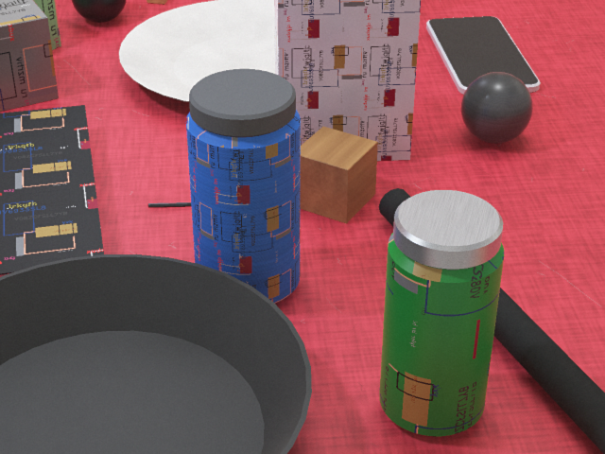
1. Give the depth of the ball at (496, 107) relative to the camera. Report lengths in inches.
34.8 inches.
2. Distance of the cube at (337, 173) from the lens, in inches?
31.6 inches.
3. what depth is the jar at (246, 178) at
Report lengths in inches.
26.5 inches.
4. How far from the camera would you say the spot at (431, 59) is, in inches?
41.4 inches.
5. Distance of the spot at (91, 376) from the lens, in inches?
26.7 inches.
6. So how far away from us is the spot at (189, 270) in this picture, in inches?
27.7 inches.
7. Which has the lower depth value, the spot at (26, 258) or the spot at (434, 349)?
The spot at (434, 349).
8. So how far is the jar at (246, 178) from the cube at (337, 173), in inches?
5.6 inches.
